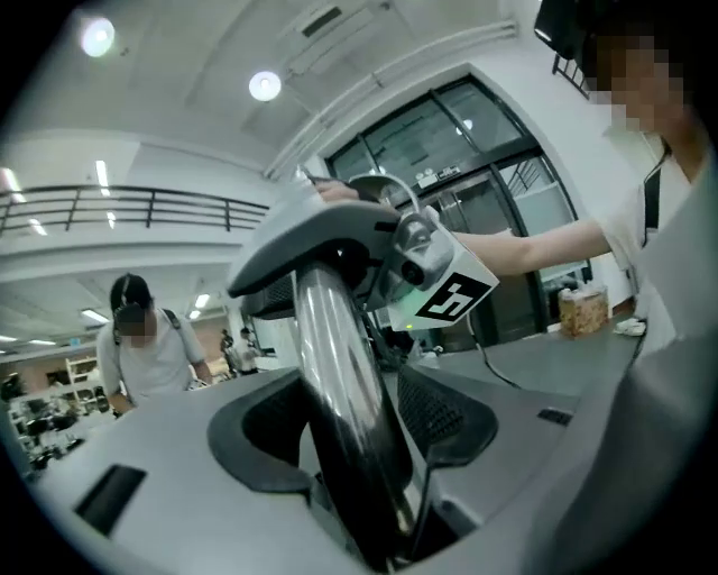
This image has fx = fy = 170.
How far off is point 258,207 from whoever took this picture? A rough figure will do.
About 3.09 meters.

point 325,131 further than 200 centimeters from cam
Yes

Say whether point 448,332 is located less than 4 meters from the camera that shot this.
Yes

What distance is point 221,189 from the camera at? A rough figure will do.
Looks like 2.48 meters.

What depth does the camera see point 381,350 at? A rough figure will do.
Maybe 2.58 meters.

